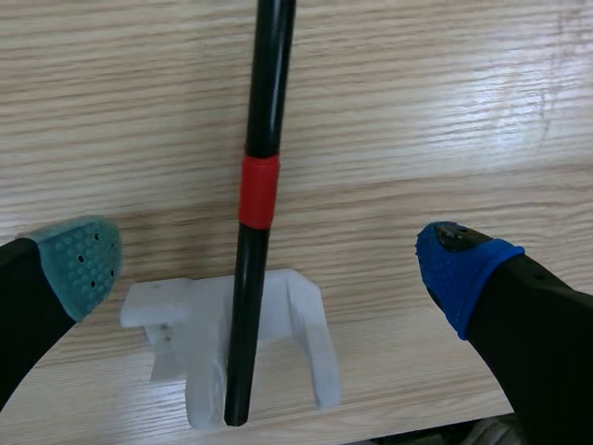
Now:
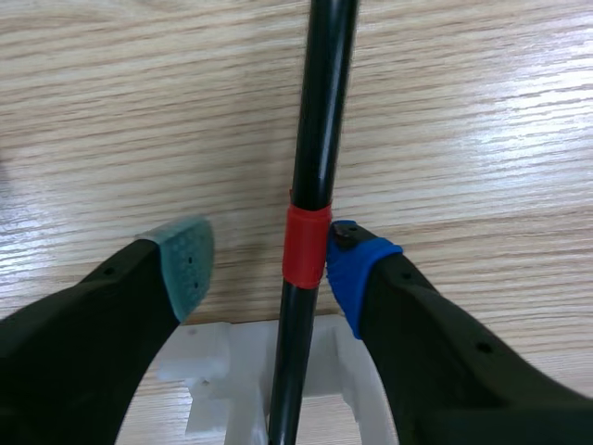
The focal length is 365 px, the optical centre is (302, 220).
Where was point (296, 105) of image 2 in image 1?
[249, 75]
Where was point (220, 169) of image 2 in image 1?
[182, 131]
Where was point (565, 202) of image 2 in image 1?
[472, 165]
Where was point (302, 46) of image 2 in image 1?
[253, 24]
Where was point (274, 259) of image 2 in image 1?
[232, 216]
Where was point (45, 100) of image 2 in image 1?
[16, 62]
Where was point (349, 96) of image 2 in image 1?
[292, 70]
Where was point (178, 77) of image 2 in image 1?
[144, 46]
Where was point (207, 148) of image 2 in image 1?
[169, 112]
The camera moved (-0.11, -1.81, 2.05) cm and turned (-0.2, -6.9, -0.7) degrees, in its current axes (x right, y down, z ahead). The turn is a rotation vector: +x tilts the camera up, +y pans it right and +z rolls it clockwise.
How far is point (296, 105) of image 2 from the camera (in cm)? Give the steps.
Same point in image 1: (249, 75)
Lens distortion: small
Corrected for the turn = (249, 75) rotated by (0.2, 6.9, 0.7) degrees = (295, 75)
Parallax in y = 75 - 105 = -30 px
Pixels from centre = 75 - 220 = -145 px
Depth = (focal length * move down - pixels from centre * move ahead) / parallax = (365 * (-1.81) - (-145) * 2.05) / (-30) = (-660.65 - (-297.25)) / (-30) = -363.4 / (-30) = 12.1 cm
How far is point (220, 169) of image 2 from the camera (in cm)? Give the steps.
Same point in image 1: (182, 131)
Lens distortion: small
Corrected for the turn = (182, 131) rotated by (0.2, 6.9, 0.7) degrees = (230, 131)
Parallax in y = 131 - 169 = -38 px
Pixels from centre = 131 - 220 = -89 px
Depth = (focal length * move down - pixels from centre * move ahead) / parallax = (365 * (-1.81) - (-89) * 2.05) / (-38) = (-660.65 - (-182.45)) / (-38) = -478.2 / (-38) = 12.6 cm
